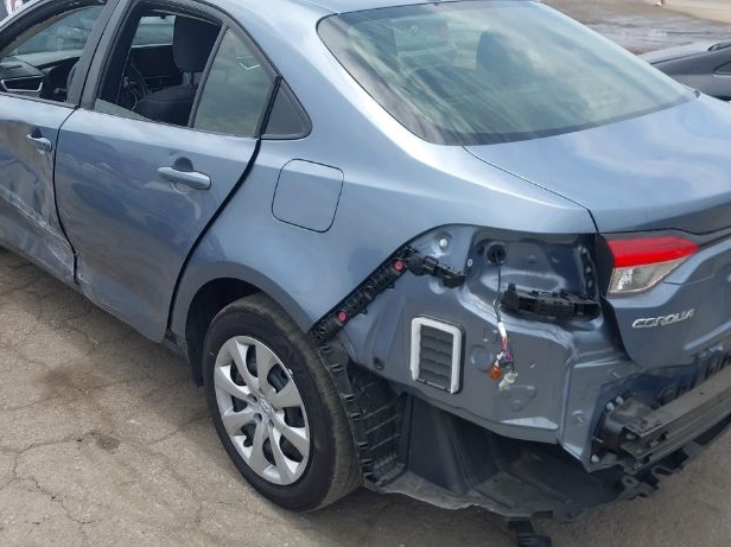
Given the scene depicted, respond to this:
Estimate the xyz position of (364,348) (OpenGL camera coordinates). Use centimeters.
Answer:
(0, -21, -235)

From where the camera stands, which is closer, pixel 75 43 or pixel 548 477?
pixel 548 477

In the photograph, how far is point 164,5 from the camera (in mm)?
3223

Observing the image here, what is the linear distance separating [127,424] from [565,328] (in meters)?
2.06

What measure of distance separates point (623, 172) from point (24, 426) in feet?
8.35

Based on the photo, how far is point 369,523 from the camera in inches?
113

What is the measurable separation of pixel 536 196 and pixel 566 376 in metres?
0.46

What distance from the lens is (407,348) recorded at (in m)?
2.26

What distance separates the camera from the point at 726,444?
11.0ft

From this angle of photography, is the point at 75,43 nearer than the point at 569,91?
No

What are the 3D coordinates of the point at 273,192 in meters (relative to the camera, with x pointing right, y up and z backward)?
(-0.29, 0.25, -2.57)

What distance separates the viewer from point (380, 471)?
251 cm

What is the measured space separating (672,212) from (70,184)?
2.45m

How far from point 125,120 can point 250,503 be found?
156cm

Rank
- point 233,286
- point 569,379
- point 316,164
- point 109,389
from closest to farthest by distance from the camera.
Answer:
point 569,379, point 316,164, point 233,286, point 109,389

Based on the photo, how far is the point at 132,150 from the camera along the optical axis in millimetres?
3114

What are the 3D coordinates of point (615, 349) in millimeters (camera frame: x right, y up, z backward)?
(645, -196, -2127)

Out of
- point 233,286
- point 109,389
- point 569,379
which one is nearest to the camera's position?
point 569,379

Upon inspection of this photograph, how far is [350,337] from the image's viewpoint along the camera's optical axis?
2.38 meters

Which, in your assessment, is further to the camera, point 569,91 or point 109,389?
point 109,389

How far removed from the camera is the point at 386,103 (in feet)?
8.01

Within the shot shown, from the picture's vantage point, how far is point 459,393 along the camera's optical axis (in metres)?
2.20

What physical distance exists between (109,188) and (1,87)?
4.98 ft
